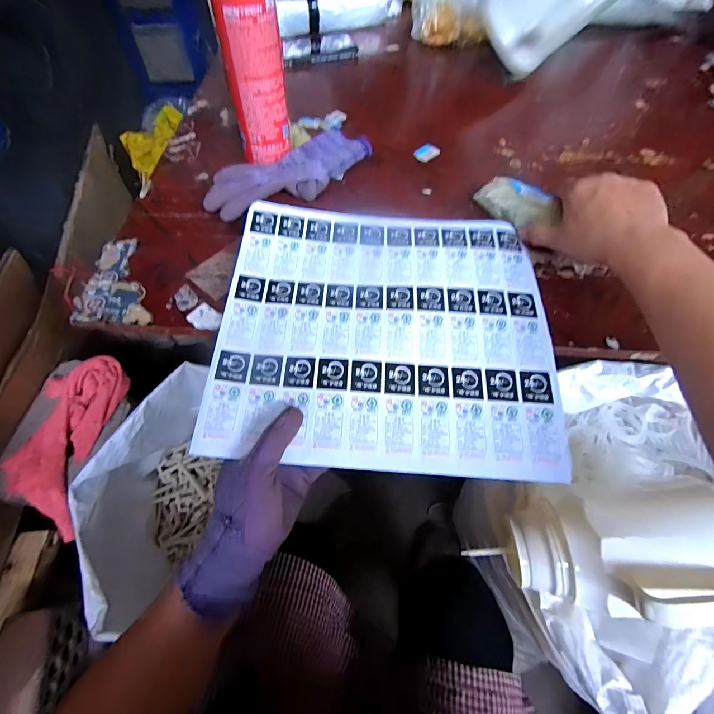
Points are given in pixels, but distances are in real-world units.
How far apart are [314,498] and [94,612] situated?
45.9 centimetres

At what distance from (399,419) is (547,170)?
39.9 centimetres

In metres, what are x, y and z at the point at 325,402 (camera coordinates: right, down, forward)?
(-0.028, 0.040, 0.325)

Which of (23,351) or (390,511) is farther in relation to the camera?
(390,511)

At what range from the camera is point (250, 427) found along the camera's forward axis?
0.312 metres

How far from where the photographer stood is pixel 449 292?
37.0cm

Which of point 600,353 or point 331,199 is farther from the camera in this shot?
point 331,199

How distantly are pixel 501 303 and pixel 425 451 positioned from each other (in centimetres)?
16.7

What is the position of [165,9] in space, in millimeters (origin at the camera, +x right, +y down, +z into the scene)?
(-440, -799, 794)

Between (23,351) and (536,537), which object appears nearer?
(536,537)

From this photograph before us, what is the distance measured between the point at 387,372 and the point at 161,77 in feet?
3.519

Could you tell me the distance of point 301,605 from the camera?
0.440 meters

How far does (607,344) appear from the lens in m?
0.350

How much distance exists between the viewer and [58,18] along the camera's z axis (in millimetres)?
544

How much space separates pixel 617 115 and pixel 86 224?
90.0 centimetres

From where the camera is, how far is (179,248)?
0.392 meters

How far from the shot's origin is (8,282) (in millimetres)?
479

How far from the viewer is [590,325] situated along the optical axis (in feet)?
1.189

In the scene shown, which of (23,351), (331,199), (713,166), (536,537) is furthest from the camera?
(23,351)

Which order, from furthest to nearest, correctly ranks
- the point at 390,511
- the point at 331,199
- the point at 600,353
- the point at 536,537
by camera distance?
the point at 390,511, the point at 331,199, the point at 536,537, the point at 600,353

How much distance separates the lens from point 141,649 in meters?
0.258

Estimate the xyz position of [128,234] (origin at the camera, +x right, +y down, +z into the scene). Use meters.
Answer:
(-0.257, -0.138, 0.398)

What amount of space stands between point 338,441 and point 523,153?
457mm
